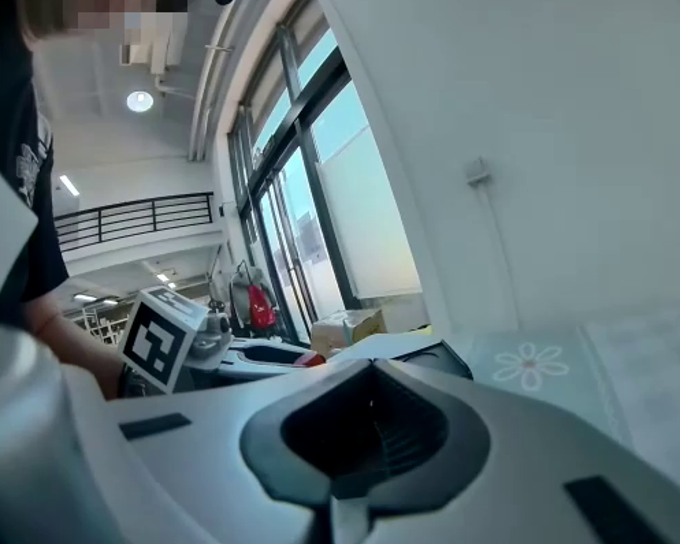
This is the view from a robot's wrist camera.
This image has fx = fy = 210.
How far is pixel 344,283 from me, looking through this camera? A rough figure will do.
Pixel 344,283 sits about 1.81 meters away.
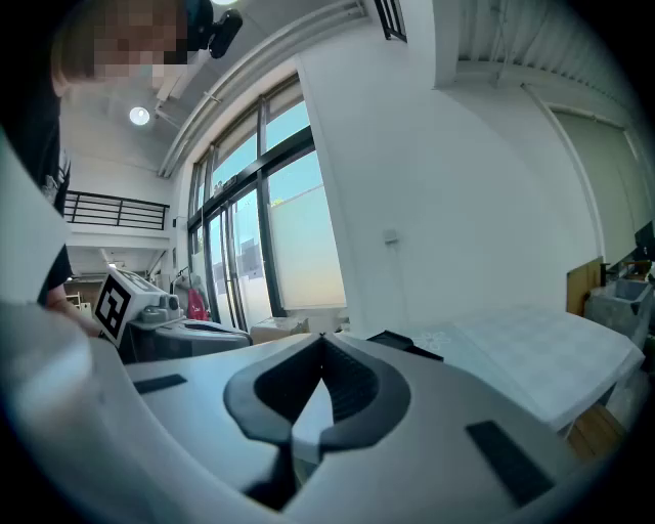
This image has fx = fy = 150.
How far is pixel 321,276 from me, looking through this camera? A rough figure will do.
Pixel 321,276 sits about 1.49 meters away.
